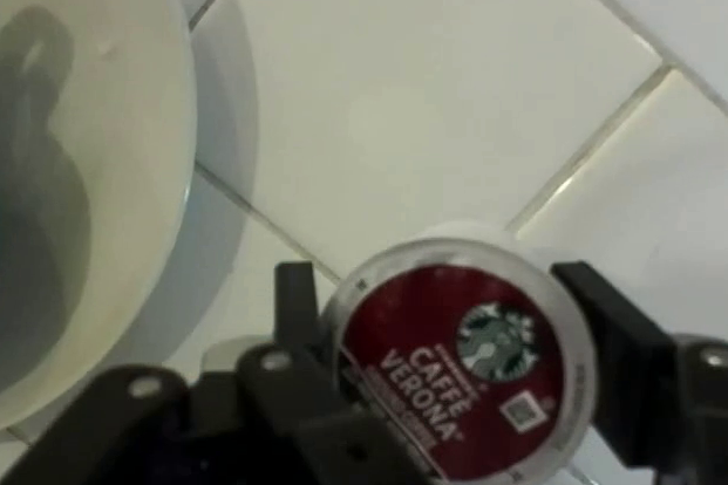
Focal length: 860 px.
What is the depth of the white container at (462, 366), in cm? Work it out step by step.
Actual size ~ 5.0 cm
Edge pixels: (382, 253), (567, 464)
Apparent size = sqrt((567 - 382)**2 + (464 - 253)**2) = 281 px
Distance = focal length * actual size / apparent size = 860 * 5.0 / 281 = 15.3 cm
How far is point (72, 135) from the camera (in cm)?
25.0
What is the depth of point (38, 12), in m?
0.24
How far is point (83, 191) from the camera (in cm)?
25.2
